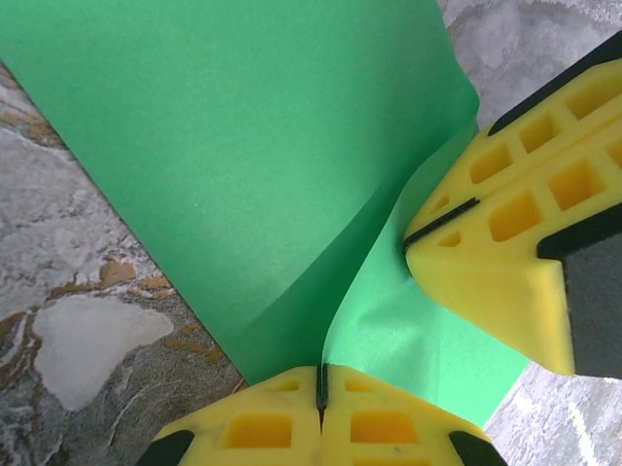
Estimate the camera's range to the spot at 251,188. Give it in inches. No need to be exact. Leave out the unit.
3

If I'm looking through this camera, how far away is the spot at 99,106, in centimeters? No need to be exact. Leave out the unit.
7

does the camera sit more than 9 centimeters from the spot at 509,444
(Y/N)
Y.

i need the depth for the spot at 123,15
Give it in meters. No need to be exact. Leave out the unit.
0.07

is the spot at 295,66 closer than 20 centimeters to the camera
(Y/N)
Y.

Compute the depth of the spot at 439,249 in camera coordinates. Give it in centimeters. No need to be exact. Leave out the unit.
9

